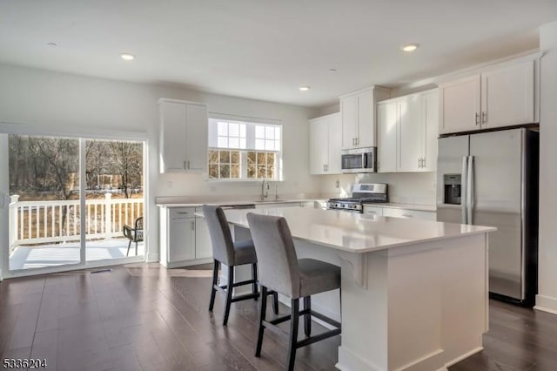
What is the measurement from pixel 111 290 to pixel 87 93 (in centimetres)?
264

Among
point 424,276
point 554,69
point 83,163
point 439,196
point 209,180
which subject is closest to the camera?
point 424,276

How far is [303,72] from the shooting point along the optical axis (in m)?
4.40

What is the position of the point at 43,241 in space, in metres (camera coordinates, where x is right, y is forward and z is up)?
(-3.10, 4.48, -0.74)

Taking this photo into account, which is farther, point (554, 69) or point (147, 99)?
point (147, 99)

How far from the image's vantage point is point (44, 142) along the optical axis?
445cm

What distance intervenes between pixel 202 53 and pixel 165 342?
2.87 metres

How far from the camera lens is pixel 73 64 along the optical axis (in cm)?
406

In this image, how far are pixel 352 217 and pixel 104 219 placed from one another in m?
3.63

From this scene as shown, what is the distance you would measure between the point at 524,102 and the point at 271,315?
306 cm

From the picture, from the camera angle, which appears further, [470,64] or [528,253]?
[470,64]

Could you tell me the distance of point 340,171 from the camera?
577 cm

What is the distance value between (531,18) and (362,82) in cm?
215

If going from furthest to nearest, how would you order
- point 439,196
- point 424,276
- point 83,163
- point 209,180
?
point 209,180 > point 83,163 > point 439,196 > point 424,276

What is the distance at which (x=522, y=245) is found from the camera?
3156 mm

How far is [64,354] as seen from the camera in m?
2.32

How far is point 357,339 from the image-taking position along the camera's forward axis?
6.73 ft

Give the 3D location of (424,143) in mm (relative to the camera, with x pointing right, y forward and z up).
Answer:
(1924, 4480, 557)

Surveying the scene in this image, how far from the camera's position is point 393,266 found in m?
1.89

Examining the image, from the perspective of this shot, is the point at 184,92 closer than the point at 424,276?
No

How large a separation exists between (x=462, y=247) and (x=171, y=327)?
2.26 metres

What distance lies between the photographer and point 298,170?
6.48 metres

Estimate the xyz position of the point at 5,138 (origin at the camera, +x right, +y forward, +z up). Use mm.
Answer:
(-3353, 4172, 572)
